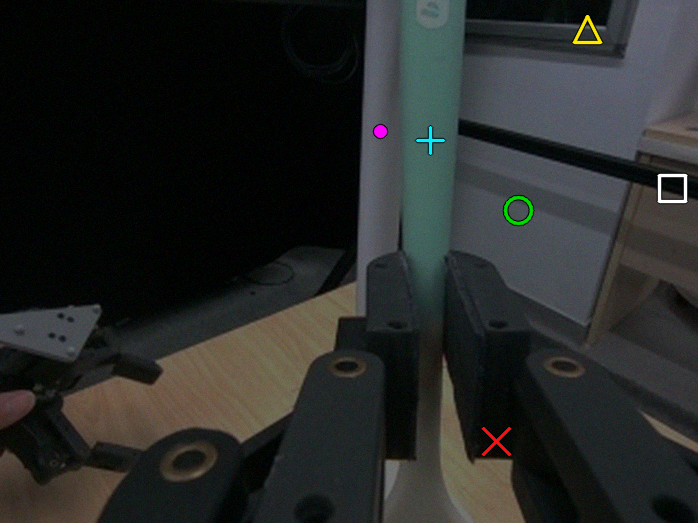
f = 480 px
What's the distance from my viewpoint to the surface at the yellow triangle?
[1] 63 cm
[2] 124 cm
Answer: 2
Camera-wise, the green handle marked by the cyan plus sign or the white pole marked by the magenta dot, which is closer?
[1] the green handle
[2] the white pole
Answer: 1
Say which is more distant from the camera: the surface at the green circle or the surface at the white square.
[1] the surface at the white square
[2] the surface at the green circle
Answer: 2
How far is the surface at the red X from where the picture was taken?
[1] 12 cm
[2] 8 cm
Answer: 2
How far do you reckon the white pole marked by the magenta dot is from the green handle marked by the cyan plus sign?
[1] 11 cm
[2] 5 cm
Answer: 1
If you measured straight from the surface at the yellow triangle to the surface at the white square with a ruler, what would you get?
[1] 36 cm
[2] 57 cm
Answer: 2
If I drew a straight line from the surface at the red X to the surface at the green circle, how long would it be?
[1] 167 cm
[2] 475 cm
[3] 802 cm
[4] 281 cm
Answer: 1
